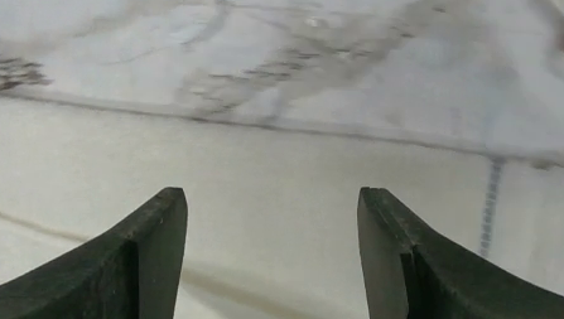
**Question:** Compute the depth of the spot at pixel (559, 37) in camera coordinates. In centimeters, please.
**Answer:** ~19.1 centimeters

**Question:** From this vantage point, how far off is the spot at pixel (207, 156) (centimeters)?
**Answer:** ~25.1 centimeters

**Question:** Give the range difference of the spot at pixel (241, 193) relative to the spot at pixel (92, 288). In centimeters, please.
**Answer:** ~16.6 centimeters

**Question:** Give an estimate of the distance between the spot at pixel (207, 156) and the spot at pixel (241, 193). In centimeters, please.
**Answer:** ~2.3 centimeters

